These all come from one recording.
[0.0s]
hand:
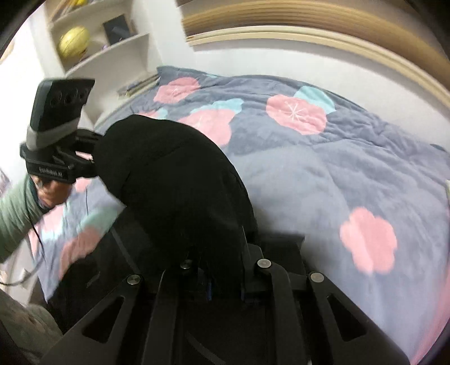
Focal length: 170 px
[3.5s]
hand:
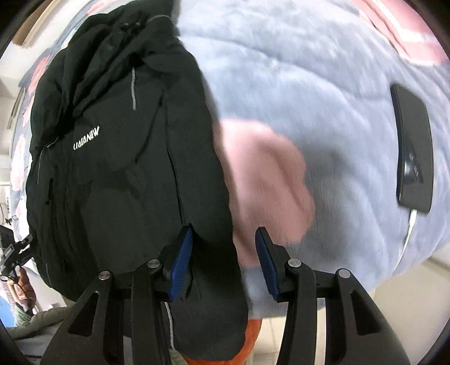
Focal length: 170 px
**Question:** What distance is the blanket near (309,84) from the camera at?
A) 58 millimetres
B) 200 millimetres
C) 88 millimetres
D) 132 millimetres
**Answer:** D)

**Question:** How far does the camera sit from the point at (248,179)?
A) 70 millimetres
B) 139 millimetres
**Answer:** B)

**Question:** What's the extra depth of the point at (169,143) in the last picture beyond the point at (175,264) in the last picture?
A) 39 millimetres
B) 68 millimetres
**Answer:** B)

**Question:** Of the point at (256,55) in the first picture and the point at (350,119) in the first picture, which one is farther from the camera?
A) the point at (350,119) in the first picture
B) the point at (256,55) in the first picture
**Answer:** B)

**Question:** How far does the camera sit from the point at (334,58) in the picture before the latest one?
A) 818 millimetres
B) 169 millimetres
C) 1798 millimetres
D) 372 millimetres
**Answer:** D)

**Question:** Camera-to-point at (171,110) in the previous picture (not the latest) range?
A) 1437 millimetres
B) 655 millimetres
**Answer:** B)

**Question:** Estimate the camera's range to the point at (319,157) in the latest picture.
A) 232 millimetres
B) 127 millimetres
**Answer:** B)

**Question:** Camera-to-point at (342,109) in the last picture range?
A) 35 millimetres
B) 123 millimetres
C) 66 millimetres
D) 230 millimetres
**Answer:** B)

